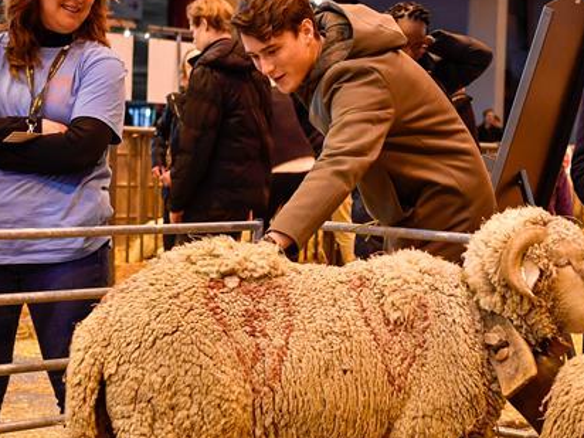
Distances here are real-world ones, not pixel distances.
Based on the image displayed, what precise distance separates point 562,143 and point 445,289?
1418mm

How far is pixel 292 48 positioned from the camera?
3174 millimetres

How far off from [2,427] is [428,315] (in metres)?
1.34

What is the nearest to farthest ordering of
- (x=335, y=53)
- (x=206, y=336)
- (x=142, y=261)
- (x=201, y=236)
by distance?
1. (x=206, y=336)
2. (x=335, y=53)
3. (x=201, y=236)
4. (x=142, y=261)

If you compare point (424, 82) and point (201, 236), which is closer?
point (424, 82)

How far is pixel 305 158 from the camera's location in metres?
6.30

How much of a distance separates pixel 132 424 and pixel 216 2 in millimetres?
3290

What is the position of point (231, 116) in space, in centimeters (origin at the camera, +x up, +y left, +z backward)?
(46, 27, -530)

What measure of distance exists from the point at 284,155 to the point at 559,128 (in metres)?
2.40

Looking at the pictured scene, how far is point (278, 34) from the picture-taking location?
124 inches

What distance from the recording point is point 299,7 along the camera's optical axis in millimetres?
3156

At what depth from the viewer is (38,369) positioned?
3489mm

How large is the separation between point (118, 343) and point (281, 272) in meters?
0.41

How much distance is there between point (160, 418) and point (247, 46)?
1089 millimetres

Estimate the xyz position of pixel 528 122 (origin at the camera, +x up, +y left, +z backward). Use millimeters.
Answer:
(323, -786, -3834)

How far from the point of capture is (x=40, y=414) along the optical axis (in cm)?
594

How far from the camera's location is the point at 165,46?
10937mm

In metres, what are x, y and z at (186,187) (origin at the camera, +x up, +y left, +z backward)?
(0.14, 0.47, -5.32)

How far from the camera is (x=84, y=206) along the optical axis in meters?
3.61

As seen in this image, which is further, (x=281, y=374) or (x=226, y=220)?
(x=226, y=220)

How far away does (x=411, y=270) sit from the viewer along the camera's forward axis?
283cm

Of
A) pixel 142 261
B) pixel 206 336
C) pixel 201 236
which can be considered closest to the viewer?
pixel 206 336
